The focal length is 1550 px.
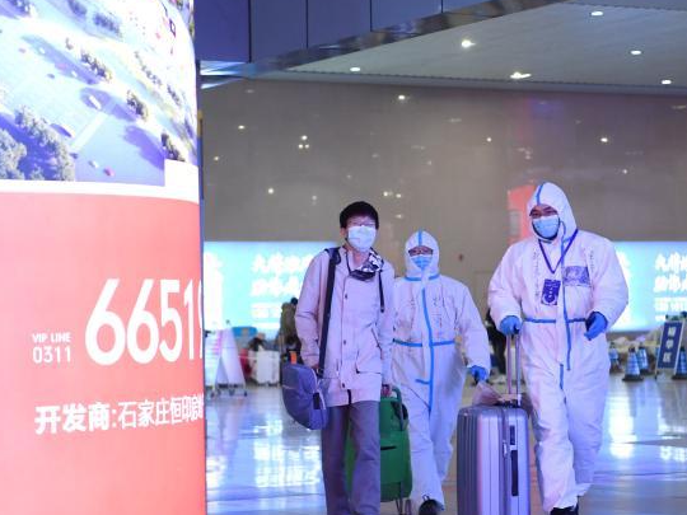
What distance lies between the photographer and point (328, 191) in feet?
109

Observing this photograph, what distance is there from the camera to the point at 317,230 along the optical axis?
3311 centimetres

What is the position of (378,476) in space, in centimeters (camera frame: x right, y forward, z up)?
(20, 882, -125)

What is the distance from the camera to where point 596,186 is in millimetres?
36161

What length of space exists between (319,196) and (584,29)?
8375 mm

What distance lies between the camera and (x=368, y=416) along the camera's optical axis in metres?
8.79

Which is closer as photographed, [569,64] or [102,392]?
[102,392]

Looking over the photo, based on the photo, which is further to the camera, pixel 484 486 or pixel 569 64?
pixel 569 64

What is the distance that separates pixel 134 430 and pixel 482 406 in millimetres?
3562

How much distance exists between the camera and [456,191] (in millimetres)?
34499

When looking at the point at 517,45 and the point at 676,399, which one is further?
the point at 517,45

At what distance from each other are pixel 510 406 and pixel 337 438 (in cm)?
101

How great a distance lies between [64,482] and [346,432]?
12.2 ft

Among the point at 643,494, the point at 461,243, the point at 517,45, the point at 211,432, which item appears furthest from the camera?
the point at 461,243

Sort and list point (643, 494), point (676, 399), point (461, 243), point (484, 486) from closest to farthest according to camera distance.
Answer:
point (484, 486) → point (643, 494) → point (676, 399) → point (461, 243)

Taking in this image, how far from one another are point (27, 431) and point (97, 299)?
534 millimetres

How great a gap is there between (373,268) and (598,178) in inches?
1098

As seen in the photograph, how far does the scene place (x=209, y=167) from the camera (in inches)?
1268

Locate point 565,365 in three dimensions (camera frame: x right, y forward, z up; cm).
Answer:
(124, 863, -60)

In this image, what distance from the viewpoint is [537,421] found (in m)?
8.64

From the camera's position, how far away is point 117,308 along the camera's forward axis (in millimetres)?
5653

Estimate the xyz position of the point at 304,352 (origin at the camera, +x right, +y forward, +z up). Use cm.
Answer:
(-23, 903, -56)

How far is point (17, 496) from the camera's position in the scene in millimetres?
5408
